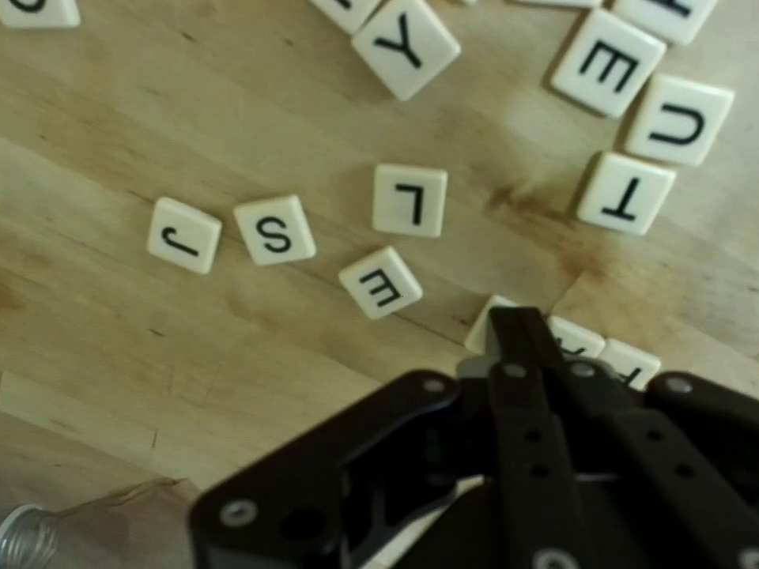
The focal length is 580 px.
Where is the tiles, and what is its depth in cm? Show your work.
Position in the image: (408, 213)
Opposite edges: (373, 196), (444, 205)
Apparent size = √((444 - 373)² + (205 - 196)²) = 72 px
Physical size ≈ 1.9 cm
Distance = focal length × physical size / apparent size = 580 × 1.9 / 72 = 15.3 cm
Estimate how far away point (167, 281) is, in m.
0.181
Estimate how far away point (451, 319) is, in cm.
17.8
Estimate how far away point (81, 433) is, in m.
0.225
